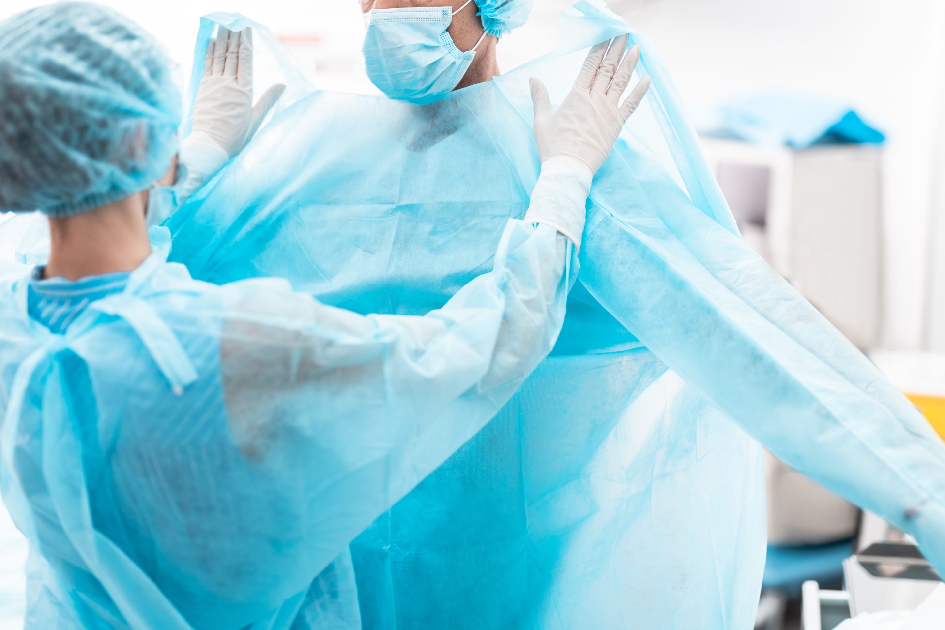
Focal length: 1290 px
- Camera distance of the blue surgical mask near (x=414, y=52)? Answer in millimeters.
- About 1536 mm.
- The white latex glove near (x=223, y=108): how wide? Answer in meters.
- About 0.090 m.
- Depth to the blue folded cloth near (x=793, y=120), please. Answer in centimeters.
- About 274.1 cm.
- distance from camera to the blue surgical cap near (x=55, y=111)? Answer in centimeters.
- About 116.6 cm.
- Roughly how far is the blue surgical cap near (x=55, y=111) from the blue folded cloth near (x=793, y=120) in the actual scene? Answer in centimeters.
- About 188.8 cm.
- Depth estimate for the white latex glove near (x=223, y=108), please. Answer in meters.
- About 1.677 m.
